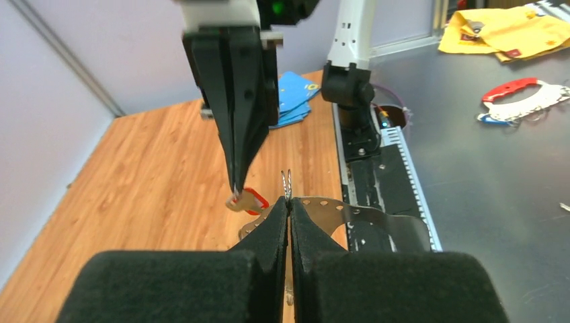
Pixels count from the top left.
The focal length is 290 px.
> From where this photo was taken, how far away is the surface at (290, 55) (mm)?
Close to 834 mm.
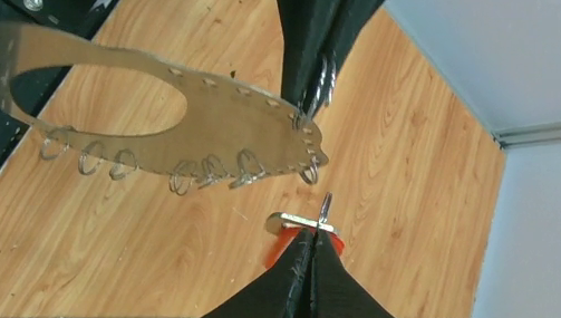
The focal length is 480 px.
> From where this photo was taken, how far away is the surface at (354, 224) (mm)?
Close to 631 mm.
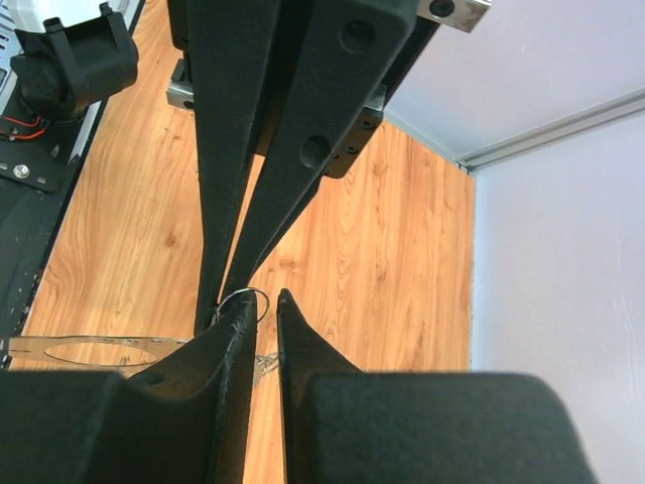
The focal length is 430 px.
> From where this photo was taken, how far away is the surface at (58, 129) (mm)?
Close to 429 mm.
